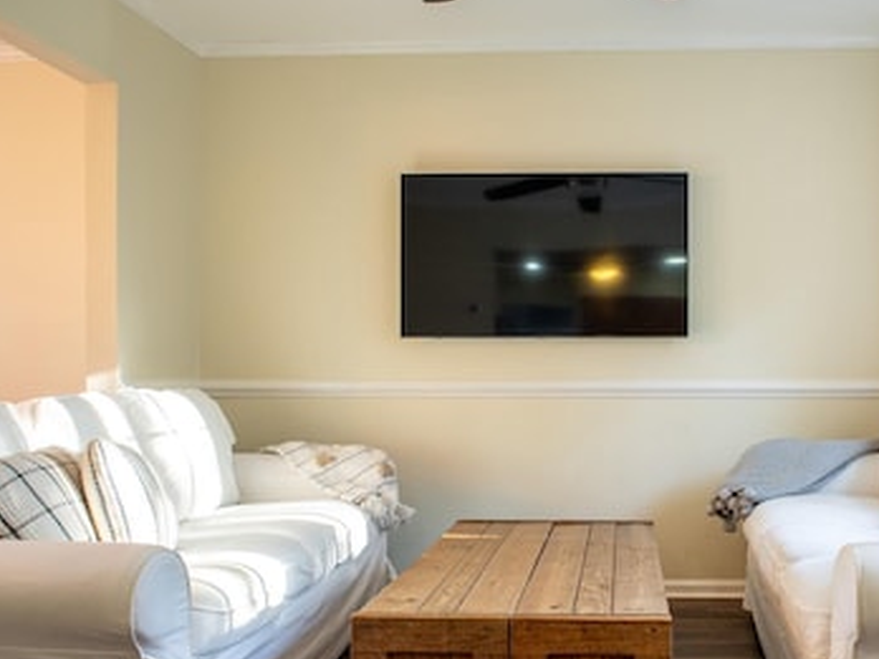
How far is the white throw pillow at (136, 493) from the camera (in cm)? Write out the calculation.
Edge pixels: (117, 441), (117, 543)
Actual size ~ 27.2 cm
Apparent size = 543 - 441 = 102 px
Focal length ~ 860 px
Depth = focal length * actual size / apparent size = 860 * 27.2 / 102 = 229.3 cm
